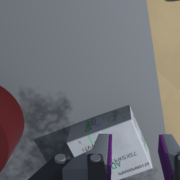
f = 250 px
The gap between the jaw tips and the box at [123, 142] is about 15 centimeters.
